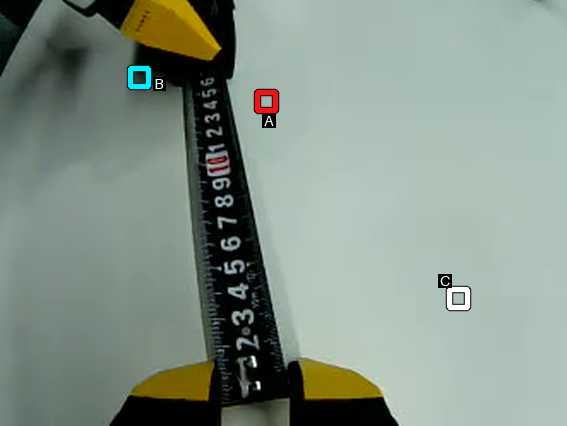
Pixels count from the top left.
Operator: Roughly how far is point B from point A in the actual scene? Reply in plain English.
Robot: Best guess: 8.3 cm.
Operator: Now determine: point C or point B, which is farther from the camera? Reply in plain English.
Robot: That would be point B.
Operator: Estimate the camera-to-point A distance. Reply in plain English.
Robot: It's roughly 19.2 cm from the lens.
